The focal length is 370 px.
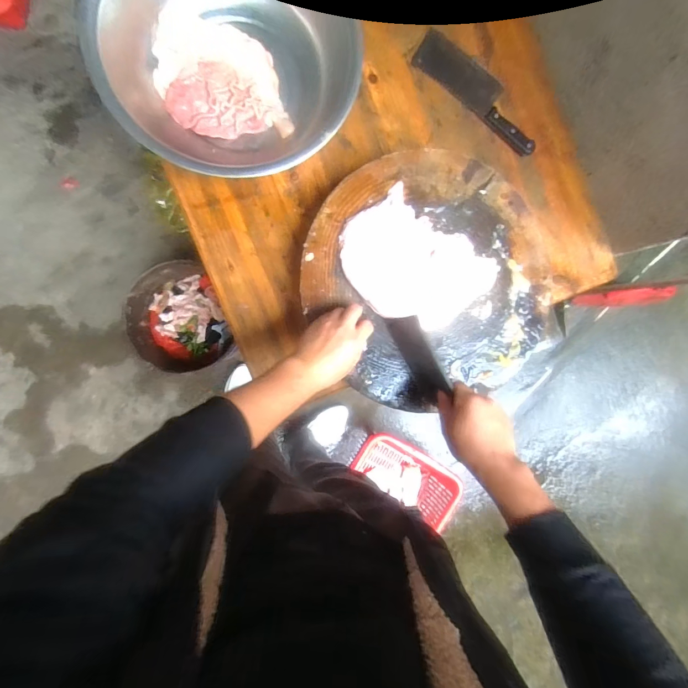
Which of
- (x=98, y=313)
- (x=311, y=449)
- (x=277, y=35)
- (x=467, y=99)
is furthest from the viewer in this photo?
(x=98, y=313)

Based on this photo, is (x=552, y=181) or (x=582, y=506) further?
(x=582, y=506)

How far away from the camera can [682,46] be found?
49.5 cm

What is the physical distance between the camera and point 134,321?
938 mm

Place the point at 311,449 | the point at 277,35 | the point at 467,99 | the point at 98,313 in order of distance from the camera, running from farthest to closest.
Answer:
the point at 98,313 → the point at 311,449 → the point at 467,99 → the point at 277,35

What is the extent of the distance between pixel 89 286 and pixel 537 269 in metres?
1.289

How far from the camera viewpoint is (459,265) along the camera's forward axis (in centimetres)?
58.3

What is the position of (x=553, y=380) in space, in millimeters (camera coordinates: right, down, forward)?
(794, 139, 1385)

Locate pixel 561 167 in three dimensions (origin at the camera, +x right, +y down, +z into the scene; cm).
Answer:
(41.2, -33.4, 69.1)

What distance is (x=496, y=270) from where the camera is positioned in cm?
58.9

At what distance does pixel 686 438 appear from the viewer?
1.499 meters

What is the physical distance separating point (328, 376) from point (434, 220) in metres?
0.308

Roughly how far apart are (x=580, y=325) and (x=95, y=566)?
1.541 m

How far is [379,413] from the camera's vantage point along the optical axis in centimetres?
130.8

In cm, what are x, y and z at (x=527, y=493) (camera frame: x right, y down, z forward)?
(20.4, 16.6, 40.5)

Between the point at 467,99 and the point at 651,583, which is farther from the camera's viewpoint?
the point at 651,583

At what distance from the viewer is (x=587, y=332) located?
1358 millimetres

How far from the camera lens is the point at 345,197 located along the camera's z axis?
0.568 m

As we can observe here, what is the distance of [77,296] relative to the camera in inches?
46.24

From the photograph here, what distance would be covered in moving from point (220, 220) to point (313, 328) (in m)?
0.284

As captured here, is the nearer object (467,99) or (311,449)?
(467,99)

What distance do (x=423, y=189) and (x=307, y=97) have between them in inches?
10.07

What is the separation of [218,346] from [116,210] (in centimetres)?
59.0
